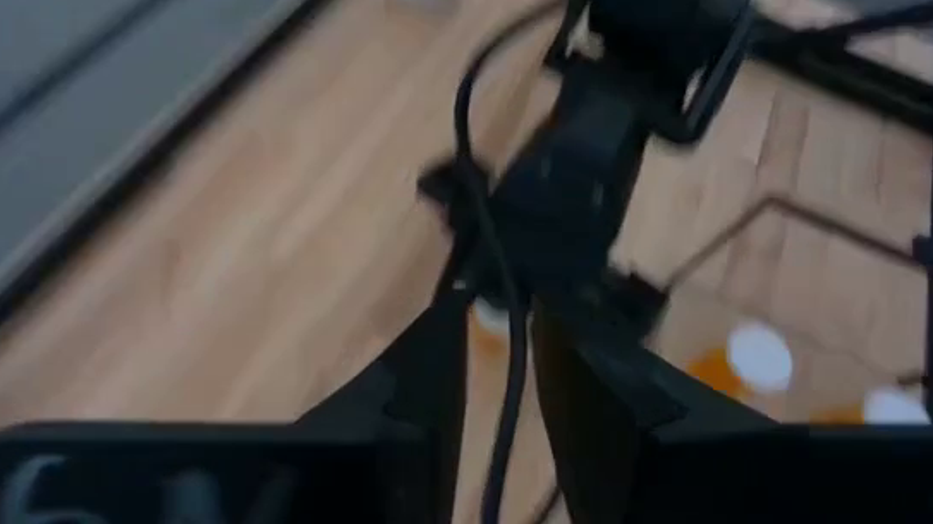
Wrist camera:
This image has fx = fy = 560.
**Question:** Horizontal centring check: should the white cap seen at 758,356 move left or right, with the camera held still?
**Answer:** left

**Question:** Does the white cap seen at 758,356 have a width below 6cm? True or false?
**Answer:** true

